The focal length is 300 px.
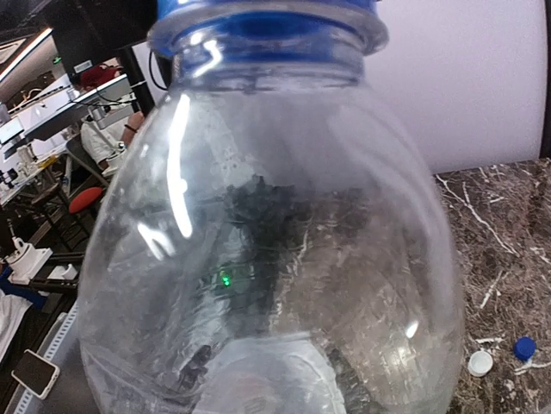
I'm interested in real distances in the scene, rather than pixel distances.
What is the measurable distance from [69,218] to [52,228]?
0.855 ft

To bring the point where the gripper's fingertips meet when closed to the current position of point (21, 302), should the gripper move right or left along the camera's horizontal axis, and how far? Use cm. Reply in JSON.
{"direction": "left", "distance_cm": 80.6}

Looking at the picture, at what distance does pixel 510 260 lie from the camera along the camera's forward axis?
365 mm

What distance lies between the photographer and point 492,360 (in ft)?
0.863

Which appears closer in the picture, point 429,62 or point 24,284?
point 429,62

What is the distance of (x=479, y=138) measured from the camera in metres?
0.569

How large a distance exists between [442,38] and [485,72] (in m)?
0.130

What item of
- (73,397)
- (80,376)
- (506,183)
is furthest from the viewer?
(506,183)

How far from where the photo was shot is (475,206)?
486mm

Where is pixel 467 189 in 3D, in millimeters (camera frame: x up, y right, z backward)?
(39, 427, -533)

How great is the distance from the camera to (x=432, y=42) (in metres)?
0.483

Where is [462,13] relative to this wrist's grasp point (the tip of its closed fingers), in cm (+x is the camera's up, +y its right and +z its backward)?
(45.7, 40.8, -33.7)

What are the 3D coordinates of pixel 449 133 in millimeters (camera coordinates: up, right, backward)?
(172, 422, -581)

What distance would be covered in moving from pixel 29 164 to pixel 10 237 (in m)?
2.273

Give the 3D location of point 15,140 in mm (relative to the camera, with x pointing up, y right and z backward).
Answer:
(702, -2627, -2238)

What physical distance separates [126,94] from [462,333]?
3.064 ft

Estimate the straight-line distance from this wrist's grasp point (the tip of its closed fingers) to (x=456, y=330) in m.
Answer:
0.355

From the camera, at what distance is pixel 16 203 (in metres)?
2.406

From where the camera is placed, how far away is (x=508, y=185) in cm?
49.4

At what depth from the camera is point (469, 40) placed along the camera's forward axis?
1.503ft

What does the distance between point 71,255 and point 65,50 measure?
59.0 centimetres

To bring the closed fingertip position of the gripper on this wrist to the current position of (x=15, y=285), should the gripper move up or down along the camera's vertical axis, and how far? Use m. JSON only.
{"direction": "down", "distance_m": 0.199}

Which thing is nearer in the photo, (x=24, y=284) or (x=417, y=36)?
(x=417, y=36)

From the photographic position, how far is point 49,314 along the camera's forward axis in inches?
23.22

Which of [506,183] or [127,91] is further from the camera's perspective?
[127,91]

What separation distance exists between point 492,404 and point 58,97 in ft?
14.281

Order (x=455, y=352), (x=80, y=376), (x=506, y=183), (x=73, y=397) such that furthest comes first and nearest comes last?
(x=506, y=183) → (x=80, y=376) → (x=73, y=397) → (x=455, y=352)
